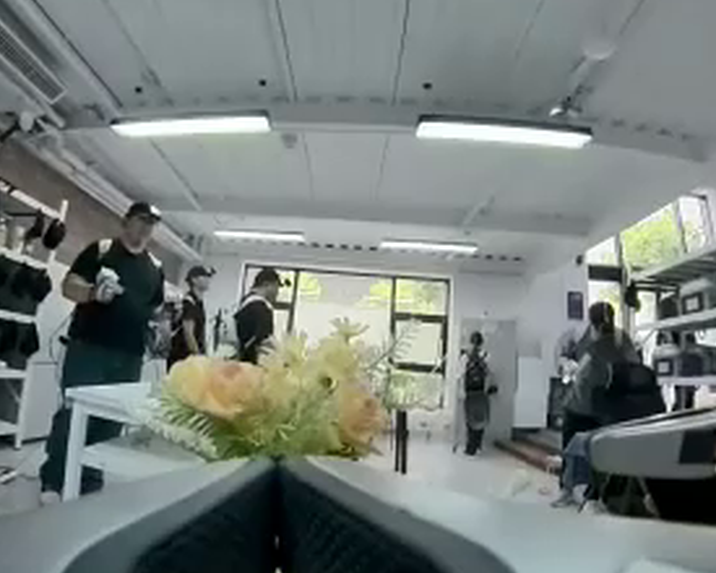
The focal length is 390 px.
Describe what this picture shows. A bright room with long ceiling lights, large windows and shelves along the sides, where several people stand behind yellow and peach flowers in the foreground.
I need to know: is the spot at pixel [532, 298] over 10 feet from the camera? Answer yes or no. Yes.
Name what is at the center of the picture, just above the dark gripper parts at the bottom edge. A bunch of flowers
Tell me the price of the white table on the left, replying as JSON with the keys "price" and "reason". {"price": null, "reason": "The photo doesn't show what the table cost."}
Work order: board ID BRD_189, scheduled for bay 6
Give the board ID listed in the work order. BRD_189
